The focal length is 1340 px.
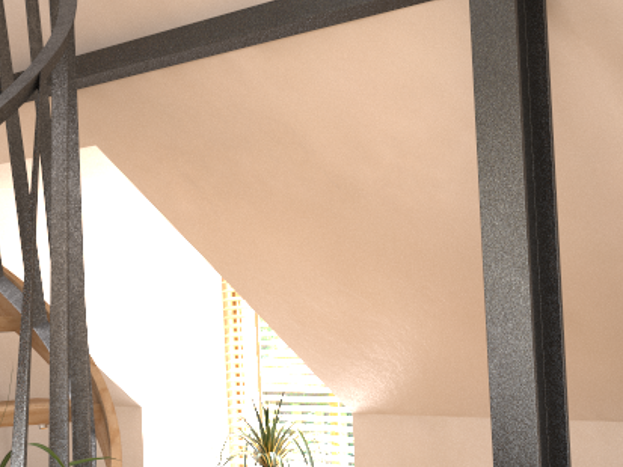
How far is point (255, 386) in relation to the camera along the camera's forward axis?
23.7 ft

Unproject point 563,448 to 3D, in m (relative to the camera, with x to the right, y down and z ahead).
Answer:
(0.61, 0.52, 3.27)

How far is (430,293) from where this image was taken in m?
4.79

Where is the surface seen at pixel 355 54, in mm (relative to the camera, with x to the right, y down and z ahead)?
(126, -520, 3915)

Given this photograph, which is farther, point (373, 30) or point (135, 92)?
point (135, 92)

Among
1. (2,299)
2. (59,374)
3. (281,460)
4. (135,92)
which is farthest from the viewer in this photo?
(281,460)

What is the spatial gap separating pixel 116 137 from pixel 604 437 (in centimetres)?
211

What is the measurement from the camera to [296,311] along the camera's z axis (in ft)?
17.4

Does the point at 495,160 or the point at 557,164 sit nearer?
the point at 495,160

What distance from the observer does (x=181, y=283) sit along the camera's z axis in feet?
23.3

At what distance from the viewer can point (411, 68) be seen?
3861 millimetres

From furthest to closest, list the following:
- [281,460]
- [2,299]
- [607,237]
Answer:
1. [281,460]
2. [607,237]
3. [2,299]

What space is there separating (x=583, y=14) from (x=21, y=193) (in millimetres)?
1548

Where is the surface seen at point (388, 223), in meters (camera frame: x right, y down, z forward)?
(0.26, -0.03, 4.55)

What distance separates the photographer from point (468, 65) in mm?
3751

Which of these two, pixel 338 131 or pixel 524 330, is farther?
pixel 338 131

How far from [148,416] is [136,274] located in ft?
2.42

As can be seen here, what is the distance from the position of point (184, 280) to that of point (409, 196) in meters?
2.96

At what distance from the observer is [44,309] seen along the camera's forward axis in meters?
3.55

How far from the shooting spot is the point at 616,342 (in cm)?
455

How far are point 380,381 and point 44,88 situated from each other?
8.00ft

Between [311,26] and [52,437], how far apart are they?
156cm

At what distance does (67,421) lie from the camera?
2.75 metres
